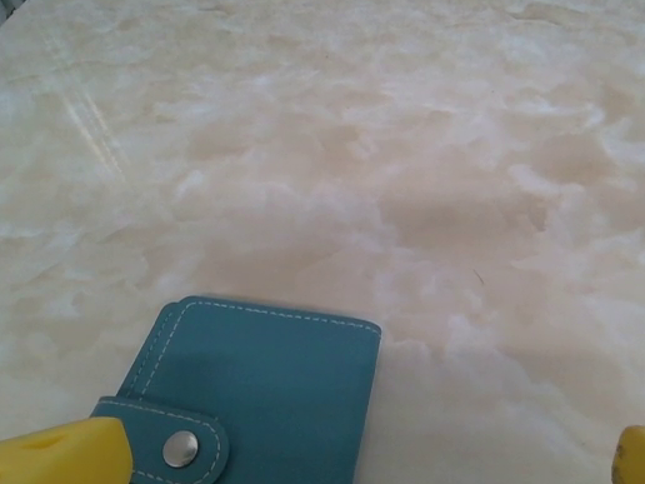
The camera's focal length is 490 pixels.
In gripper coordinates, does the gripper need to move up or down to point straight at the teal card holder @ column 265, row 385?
down
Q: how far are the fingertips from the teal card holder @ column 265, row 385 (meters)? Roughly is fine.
~0.06 m
